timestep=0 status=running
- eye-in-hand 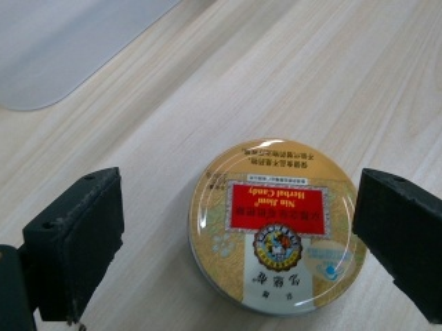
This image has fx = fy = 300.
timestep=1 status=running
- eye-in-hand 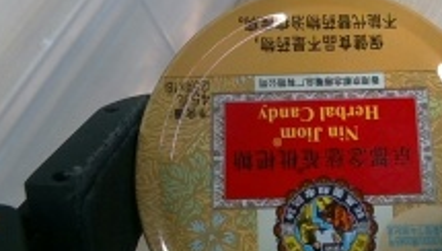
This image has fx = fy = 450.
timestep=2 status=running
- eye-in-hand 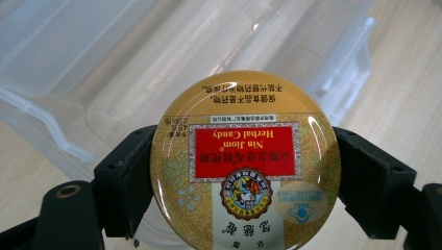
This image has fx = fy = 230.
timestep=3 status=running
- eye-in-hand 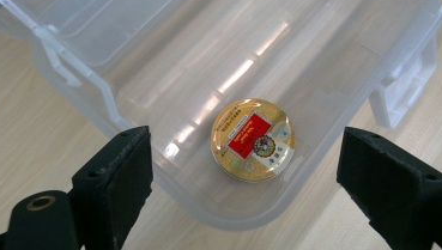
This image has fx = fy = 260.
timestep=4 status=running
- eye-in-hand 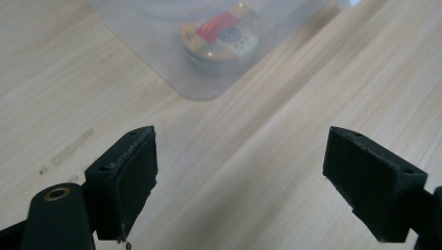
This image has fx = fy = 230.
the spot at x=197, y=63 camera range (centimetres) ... 21.2
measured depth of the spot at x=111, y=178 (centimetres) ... 6.4
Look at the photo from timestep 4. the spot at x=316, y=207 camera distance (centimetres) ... 15.9
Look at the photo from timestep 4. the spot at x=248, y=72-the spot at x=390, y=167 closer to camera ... spot at x=390, y=167
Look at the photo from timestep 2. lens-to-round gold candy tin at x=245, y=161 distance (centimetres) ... 7.7
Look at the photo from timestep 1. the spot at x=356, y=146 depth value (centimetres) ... 7.5
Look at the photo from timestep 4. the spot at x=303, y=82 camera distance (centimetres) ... 19.9
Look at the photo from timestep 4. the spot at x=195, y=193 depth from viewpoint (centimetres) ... 16.6
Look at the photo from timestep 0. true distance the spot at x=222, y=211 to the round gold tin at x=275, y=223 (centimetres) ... 2.1
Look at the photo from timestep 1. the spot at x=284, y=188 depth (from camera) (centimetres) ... 7.6
